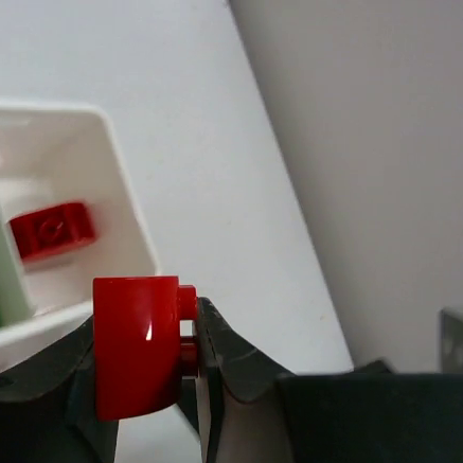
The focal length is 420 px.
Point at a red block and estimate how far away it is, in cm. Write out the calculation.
Position in the image: (56, 230)
Edge pixels: (46, 209), (60, 254)
Apparent size = √((60 − 46)² + (254 − 209)²) = 47 px
Physical size ≈ 3.5 cm
Distance = focal length × physical size / apparent size = 420 × 3.5 / 47 = 31.3 cm
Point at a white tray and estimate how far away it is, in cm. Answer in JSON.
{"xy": [23, 158], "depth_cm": 32.2}
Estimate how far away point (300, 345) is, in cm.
54.2
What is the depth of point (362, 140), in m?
0.594
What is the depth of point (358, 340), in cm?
64.1
